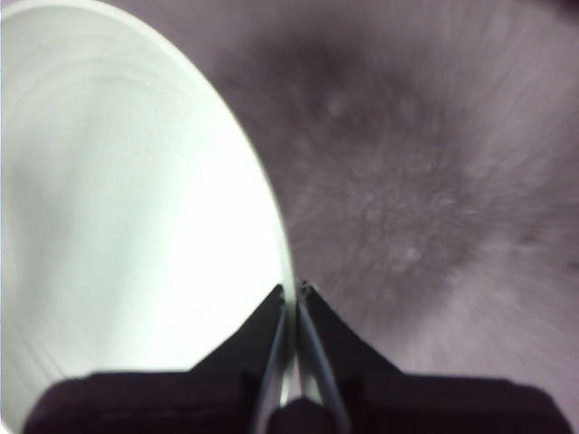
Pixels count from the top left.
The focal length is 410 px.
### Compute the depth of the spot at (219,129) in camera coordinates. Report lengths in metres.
Close to 0.147 m.

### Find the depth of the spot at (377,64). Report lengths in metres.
The depth is 0.223 m.

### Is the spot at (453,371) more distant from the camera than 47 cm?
No

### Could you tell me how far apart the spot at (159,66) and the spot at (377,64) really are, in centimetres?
About 12.3 cm.

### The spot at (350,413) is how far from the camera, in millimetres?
67 mm from the camera.

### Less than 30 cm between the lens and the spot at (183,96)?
Yes

